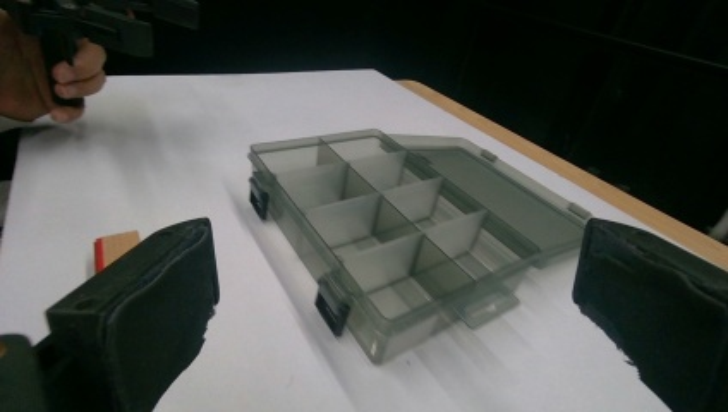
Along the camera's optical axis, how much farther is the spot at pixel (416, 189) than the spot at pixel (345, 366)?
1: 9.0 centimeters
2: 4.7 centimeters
1
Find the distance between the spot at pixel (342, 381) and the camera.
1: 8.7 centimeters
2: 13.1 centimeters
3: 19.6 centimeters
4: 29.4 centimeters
3
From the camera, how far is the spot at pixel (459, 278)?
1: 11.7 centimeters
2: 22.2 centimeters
2
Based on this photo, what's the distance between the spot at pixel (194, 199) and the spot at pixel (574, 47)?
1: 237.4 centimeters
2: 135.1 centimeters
2
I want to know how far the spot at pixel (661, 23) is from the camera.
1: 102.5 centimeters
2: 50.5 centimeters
1
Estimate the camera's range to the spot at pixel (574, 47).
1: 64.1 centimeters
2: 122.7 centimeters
2
